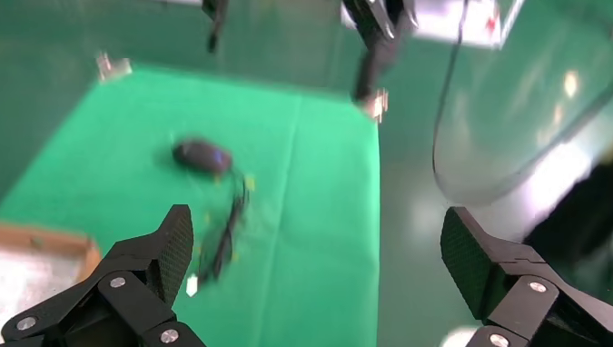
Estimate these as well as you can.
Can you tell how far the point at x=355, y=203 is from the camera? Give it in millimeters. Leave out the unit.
661
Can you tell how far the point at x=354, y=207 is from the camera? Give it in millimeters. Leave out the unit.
655
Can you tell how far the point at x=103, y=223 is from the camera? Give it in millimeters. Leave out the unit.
574
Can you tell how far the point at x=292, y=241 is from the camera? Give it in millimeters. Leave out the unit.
592
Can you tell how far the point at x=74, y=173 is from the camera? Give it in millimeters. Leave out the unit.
632
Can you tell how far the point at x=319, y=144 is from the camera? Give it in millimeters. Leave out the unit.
742
